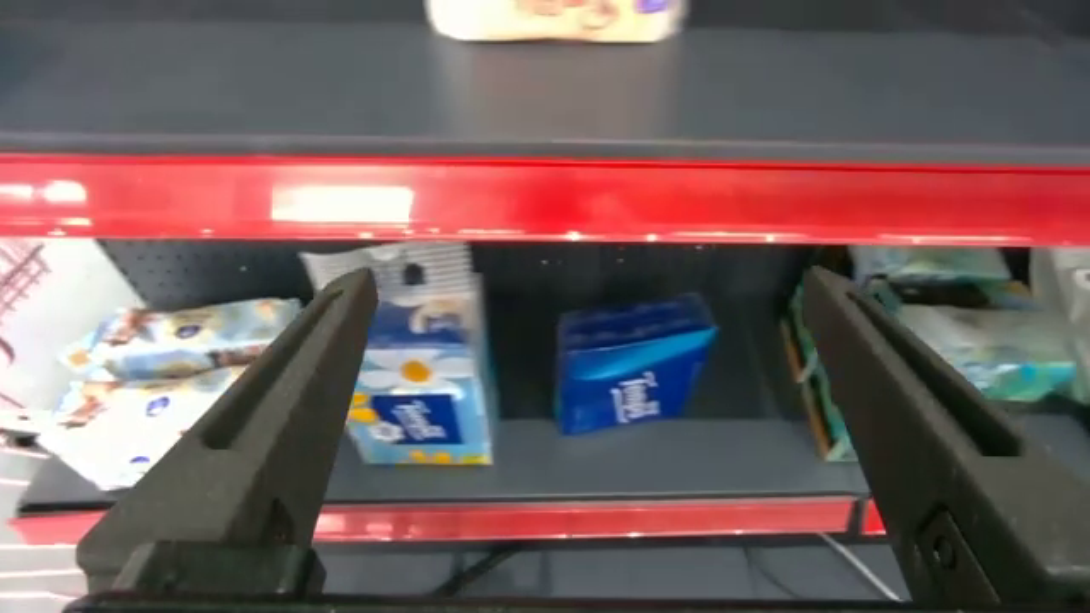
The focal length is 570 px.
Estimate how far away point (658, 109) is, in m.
0.29
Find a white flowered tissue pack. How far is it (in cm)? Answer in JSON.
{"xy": [418, 401], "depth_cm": 50.5}
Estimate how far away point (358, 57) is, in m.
0.33
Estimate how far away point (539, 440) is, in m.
0.62
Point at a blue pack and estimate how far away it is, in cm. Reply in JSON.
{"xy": [634, 365], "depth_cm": 54.2}
